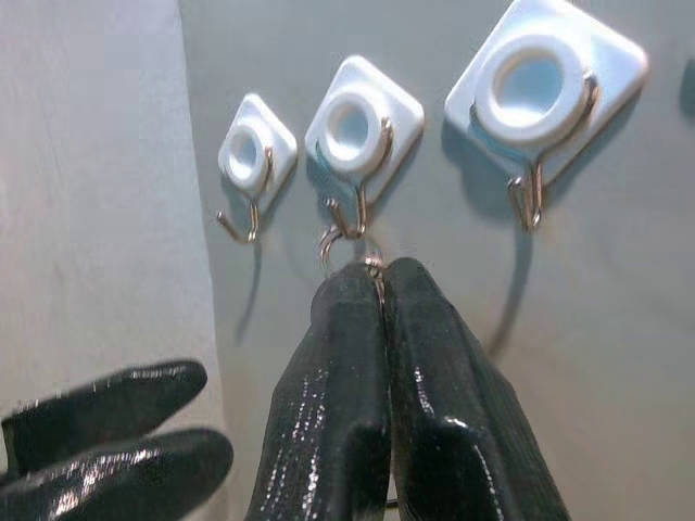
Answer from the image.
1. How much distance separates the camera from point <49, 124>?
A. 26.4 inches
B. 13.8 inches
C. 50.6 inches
B.
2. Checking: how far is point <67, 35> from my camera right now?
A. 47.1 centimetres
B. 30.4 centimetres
B.
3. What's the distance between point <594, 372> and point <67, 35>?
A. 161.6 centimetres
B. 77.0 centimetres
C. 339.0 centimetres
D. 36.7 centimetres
D.
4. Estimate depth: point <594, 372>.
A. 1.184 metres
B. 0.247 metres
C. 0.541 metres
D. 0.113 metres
D.
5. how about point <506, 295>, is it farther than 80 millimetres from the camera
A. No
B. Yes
B.
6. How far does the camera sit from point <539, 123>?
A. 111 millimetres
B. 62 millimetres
A.
